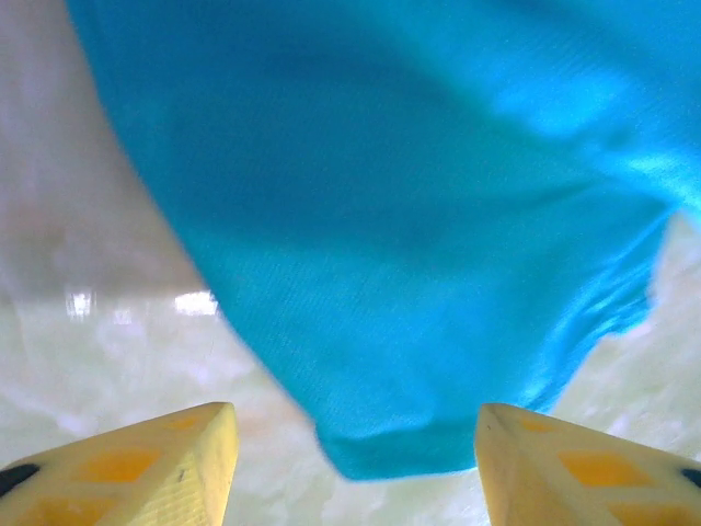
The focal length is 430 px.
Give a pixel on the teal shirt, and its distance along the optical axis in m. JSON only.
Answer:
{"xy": [416, 219], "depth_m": 0.128}

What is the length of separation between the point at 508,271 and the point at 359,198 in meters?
0.061

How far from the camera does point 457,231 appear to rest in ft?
0.441

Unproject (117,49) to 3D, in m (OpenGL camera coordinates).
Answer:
(-0.050, 0.046, -0.091)

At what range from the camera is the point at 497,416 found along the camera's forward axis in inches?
3.22

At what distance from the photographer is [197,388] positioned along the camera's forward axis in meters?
0.132

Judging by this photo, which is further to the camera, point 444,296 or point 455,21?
point 444,296

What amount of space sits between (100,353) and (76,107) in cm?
6.5

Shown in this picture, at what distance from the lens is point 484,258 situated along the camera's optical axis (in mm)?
142

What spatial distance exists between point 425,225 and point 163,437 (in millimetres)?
89

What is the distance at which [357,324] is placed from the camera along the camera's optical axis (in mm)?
137

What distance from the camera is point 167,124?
0.324 ft

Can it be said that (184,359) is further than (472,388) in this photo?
No

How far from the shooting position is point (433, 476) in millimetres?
179

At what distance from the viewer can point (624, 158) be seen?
0.139m

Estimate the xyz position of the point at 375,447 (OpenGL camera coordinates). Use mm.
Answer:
(9, -70, -161)

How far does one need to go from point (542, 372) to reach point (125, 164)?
162 mm

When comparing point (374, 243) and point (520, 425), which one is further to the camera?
point (374, 243)
